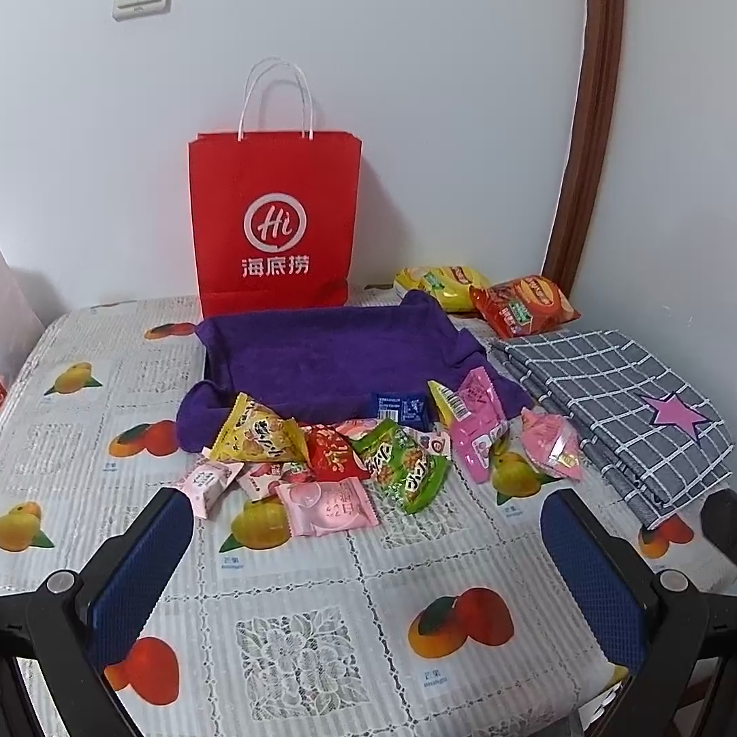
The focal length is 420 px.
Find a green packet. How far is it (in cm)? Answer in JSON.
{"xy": [411, 475], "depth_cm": 35.6}
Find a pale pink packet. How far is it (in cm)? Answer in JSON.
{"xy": [324, 506], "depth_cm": 33.0}
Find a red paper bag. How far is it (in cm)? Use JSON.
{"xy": [271, 199], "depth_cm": 50.5}
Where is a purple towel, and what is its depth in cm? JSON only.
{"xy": [316, 364], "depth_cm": 51.8}
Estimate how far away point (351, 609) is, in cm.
26.8
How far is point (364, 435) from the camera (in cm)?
39.3
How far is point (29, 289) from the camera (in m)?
0.555
